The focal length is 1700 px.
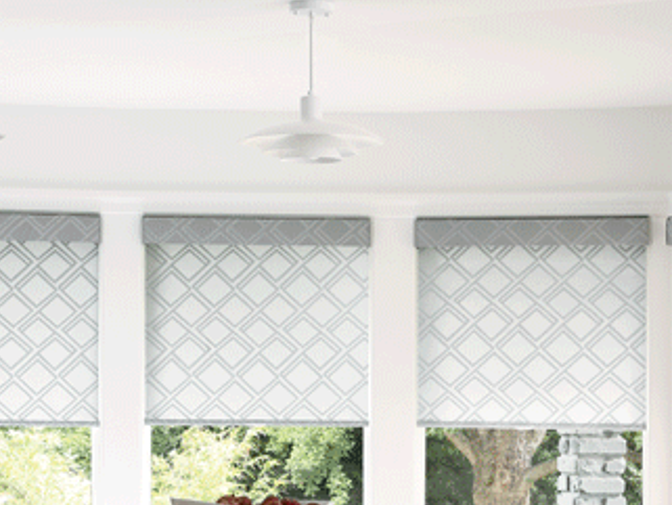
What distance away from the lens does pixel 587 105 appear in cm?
689

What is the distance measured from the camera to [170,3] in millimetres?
5046

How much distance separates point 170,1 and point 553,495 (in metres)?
2.90

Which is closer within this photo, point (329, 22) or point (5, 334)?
point (329, 22)

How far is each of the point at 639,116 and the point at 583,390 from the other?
3.70ft

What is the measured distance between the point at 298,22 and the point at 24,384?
2.10 m

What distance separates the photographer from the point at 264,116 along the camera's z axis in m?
6.90

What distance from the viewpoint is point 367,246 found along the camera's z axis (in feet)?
22.5

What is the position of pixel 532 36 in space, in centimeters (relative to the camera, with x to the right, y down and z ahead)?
(63, -69, 559)

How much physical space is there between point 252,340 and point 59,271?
2.68 ft

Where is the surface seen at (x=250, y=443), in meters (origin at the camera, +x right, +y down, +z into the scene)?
(-0.35, 0.78, 6.88)

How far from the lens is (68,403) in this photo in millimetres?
6639

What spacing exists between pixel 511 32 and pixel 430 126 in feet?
4.83

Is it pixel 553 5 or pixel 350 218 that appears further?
pixel 350 218

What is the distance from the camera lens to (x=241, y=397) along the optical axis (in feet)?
22.2

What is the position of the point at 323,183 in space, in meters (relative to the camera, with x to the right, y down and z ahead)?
(-0.05, -0.27, 6.87)

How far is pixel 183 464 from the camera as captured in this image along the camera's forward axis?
683 cm

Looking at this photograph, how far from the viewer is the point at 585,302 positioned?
6897 millimetres

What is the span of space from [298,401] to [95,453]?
2.76 feet

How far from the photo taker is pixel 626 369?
6.86 metres

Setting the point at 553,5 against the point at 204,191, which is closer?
the point at 553,5
